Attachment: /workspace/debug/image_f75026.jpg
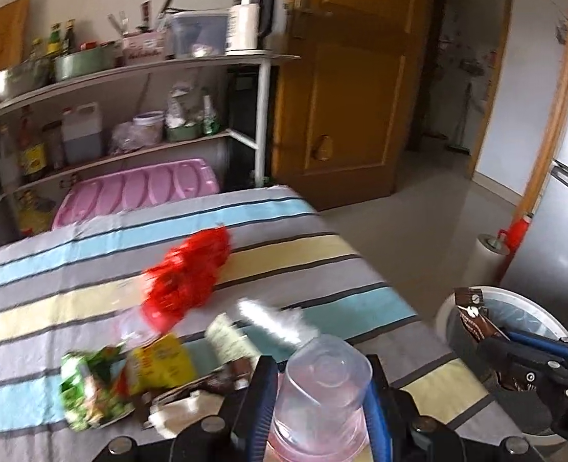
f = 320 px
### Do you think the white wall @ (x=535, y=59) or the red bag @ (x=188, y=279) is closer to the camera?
That would be the red bag.

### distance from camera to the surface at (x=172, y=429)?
Maybe 142 millimeters.

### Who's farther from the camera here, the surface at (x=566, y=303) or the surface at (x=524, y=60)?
The surface at (x=524, y=60), it's more distant.

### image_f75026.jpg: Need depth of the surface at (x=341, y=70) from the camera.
I'd say 1190 millimeters.

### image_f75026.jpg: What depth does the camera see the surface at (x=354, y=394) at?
Estimated at 99 millimeters.

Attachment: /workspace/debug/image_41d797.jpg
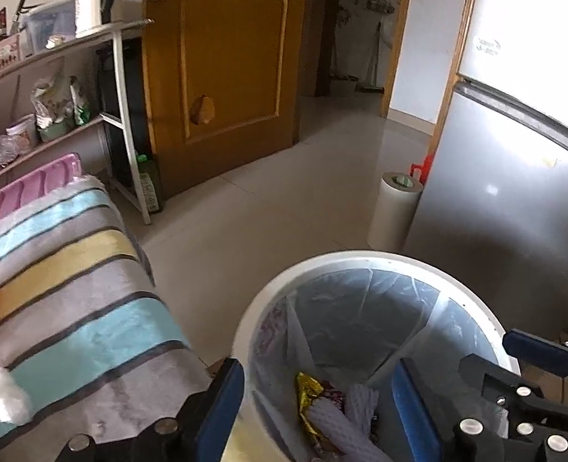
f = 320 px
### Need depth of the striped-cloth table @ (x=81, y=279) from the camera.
215 millimeters, roughly.

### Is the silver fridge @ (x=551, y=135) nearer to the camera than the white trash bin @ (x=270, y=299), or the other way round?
I'd say the white trash bin.

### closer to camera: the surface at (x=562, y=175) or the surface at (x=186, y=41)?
Going with the surface at (x=562, y=175).

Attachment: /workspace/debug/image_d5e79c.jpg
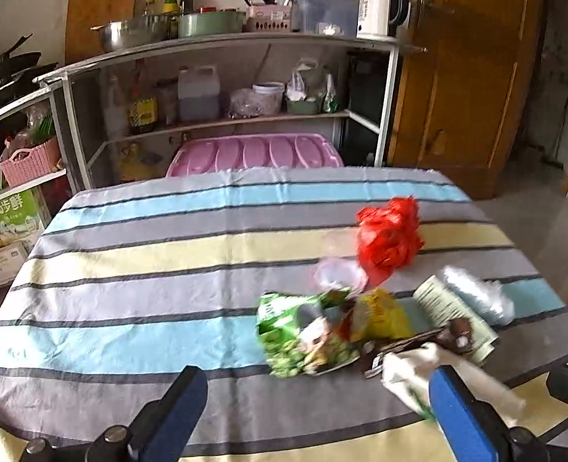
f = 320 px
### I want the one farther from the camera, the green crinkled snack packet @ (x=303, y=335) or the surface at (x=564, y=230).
My answer is the surface at (x=564, y=230).

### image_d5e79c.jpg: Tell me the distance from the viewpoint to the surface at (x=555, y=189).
It's roughly 1899 millimeters from the lens.

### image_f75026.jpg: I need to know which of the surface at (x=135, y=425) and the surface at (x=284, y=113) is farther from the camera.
Looks like the surface at (x=284, y=113).

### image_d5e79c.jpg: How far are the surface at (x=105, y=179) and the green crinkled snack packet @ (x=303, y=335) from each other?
Straight line: 1165 millimeters.

